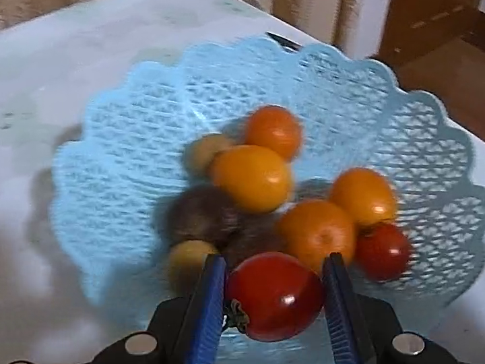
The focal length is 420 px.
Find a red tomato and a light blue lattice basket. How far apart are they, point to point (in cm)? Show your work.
Red tomato: at (279, 294), depth ≈ 10.8 cm
Light blue lattice basket: at (114, 178), depth ≈ 21.5 cm
Gap in the image plane ≈ 9.2 cm
Depth gap = 21.5 - 10.8 = 10.7 cm
Distance = sqrt(gap in the image plane^2 + depth gap^2) = sqrt(9.2^2 + 10.7^2) = 14.1 cm
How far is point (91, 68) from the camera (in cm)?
33.6
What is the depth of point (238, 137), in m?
0.269
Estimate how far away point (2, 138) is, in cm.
26.8
